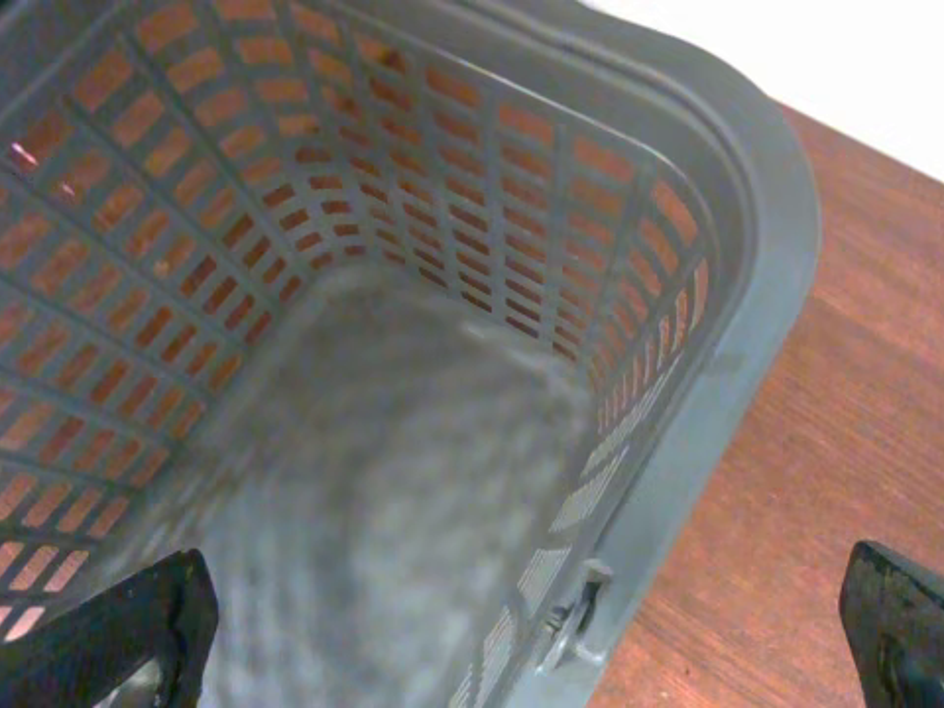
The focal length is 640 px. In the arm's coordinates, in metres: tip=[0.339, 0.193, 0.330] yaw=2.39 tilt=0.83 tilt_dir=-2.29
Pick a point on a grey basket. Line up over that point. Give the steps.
Grey basket: at (766, 235)
Going straight down, the gripper lands at: (538, 590)
Error right in the image ~ 0.065 m
Error up in the image ~ 0.096 m
Image right, in the arm's axes = (cos(yaw), sin(yaw)) = (cos(2.39), sin(2.39)) = (-0.731, 0.683)
Image up, in the arm's axes = (-sin(yaw), cos(yaw)) = (-0.683, -0.731)
Move = error right * image right + error up * image up = 0.065 * (-0.731, 0.683) + 0.096 * (-0.683, -0.731) = (-0.113, -0.026) m
New position = tip + move = (0.339, 0.193) + (-0.113, -0.026) = (0.226, 0.167) m
Length of the move = sqrt((-0.113)**2 + (-0.026)**2) = 0.116 m
Lined up before the move (within 0.02 m)? 0.116 >= 0.02, so no
